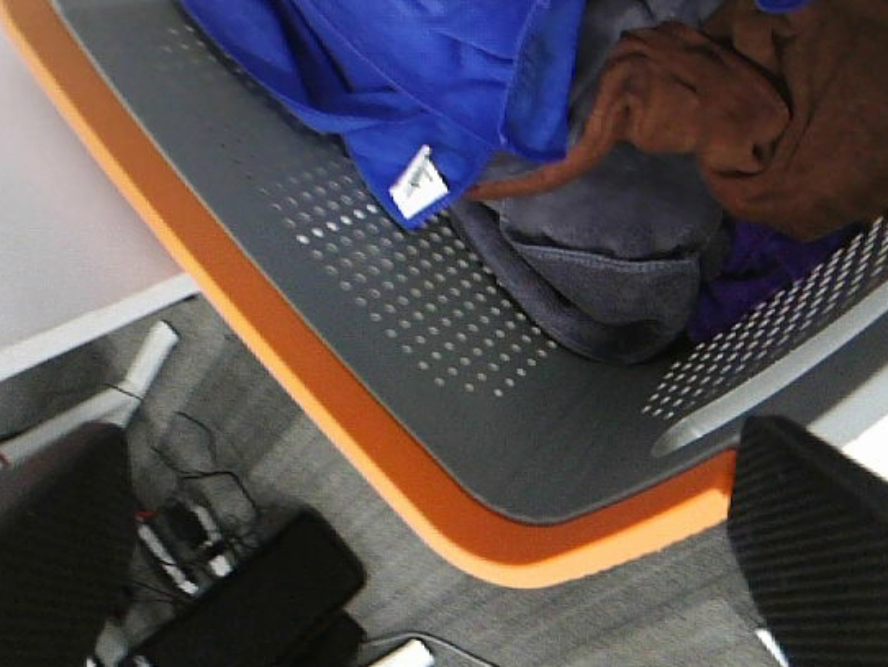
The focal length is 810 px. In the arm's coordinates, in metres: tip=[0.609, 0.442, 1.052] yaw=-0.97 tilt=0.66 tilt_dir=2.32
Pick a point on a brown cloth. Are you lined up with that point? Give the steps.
Brown cloth: at (762, 105)
Going straight down, the gripper lands at: (852, 109)
Offset right in the image ≈ -0.032 m
Offset up in the image ≈ -0.003 m
Image right, in the arm's axes = (cos(yaw), sin(yaw)) = (cos(-0.97), sin(-0.97)) = (0.565, -0.825)
Image up, in the arm's axes = (-sin(yaw), cos(yaw)) = (0.825, 0.565)
Move = offset right * image right + offset up * image up = -0.032 * (0.565, -0.825) + (-0.003) * (0.825, 0.565) = (-0.021, 0.025) m
Goal = tip + move = (0.609, 0.442) + (-0.021, 0.025) = (0.588, 0.467) m
Length of the move = sqrt((-0.021)^2 + 0.025^2) = 0.033 m
Lined up (within 0.02 m)? 0.033 >= 0.02, so no
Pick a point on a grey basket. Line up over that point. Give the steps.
Grey basket: at (403, 320)
Going straight down, the gripper lands at: (852, 109)
Offset right in the image ≈ -0.142 m
Offset up in the image ≈ -0.101 m
Image right, in the arm's axes = (cos(yaw), sin(yaw)) = (cos(-0.97), sin(-0.97)) = (0.565, -0.825)
Image up, in the arm's axes = (-sin(yaw), cos(yaw)) = (0.825, 0.565)
Move = offset right * image right + offset up * image up = -0.142 * (0.565, -0.825) + (-0.101) * (0.825, 0.565) = (-0.164, 0.060) m
Goal = tip + move = (0.609, 0.442) + (-0.164, 0.060) = (0.445, 0.502) m
Length of the move = sqrt((-0.164)^2 + 0.060^2) = 0.175 m
Already lined up (within 0.02 m)? 0.175 >= 0.02, so no
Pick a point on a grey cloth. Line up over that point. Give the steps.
Grey cloth: at (615, 253)
Going straight down, the gripper lands at: (852, 109)
Offset right in the image ≈ -0.074 m
Offset up in the image ≈ -0.072 m
Image right, in the arm's axes = (cos(yaw), sin(yaw)) = (cos(-0.97), sin(-0.97)) = (0.565, -0.825)
Image up, in the arm's axes = (-sin(yaw), cos(yaw)) = (0.825, 0.565)
Move = offset right * image right + offset up * image up = -0.074 * (0.565, -0.825) + (-0.072) * (0.825, 0.565) = (-0.101, 0.020) m
Goal = tip + move = (0.609, 0.442) + (-0.101, 0.020) = (0.508, 0.462) m
Length of the move = sqrt((-0.101)^2 + 0.020^2) = 0.103 m
Already lined up (within 0.02 m)? 0.103 >= 0.02, so no
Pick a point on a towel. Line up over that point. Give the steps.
Towel: at (403, 23)
Going straight down, the gripper lands at: (852, 109)
Offset right in the image ≈ -0.187 m
Offset up in the image ≈ 0.017 m
Image right, in the arm's axes = (cos(yaw), sin(yaw)) = (cos(-0.97), sin(-0.97)) = (0.565, -0.825)
Image up, in the arm's axes = (-sin(yaw), cos(yaw)) = (0.825, 0.565)
Move = offset right * image right + offset up * image up = -0.187 * (0.565, -0.825) + 0.017 * (0.825, 0.565) = (-0.092, 0.164) m
Goal = tip + move = (0.609, 0.442) + (-0.092, 0.164) = (0.517, 0.606) m
Length of the move = sqrt((-0.092)^2 + 0.164^2) = 0.188 m
Already lined up (within 0.02 m)? 0.188 >= 0.02, so no
